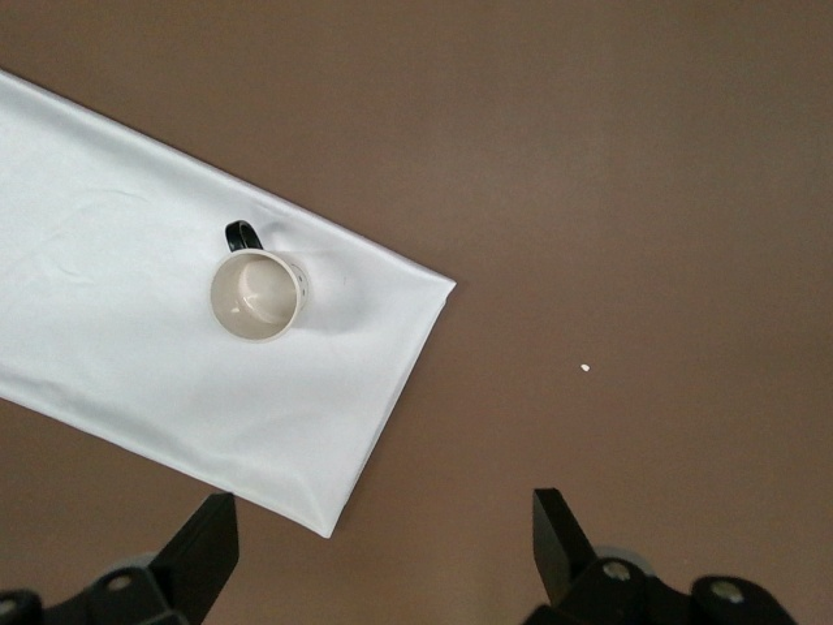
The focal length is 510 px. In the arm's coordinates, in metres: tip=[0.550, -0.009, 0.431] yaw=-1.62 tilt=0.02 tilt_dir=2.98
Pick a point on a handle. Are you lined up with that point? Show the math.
Handle: pixel (241, 237)
Going straight down, the gripper lands at: (407, 314)
Error right in the image ≈ -0.168 m
Error up in the image ≈ 0.090 m
Image right, in the arm's axes = (cos(yaw), sin(yaw)) = (cos(-1.62), sin(-1.62)) = (-0.049, -0.999)
Image up, in the arm's axes = (-sin(yaw), cos(yaw)) = (0.999, -0.049)
Move = error right · image right + error up · image up = -0.168 · (-0.049, -0.999) + 0.090 · (0.999, -0.049) = (0.098, 0.163) m
New position = tip + move = (0.550, -0.009) + (0.098, 0.163) = (0.648, 0.154) m
Distance to move = √(0.098² + 0.163²) = 0.190 m
Lined up (within 0.02 m)? 0.190 ≥ 0.02, so no
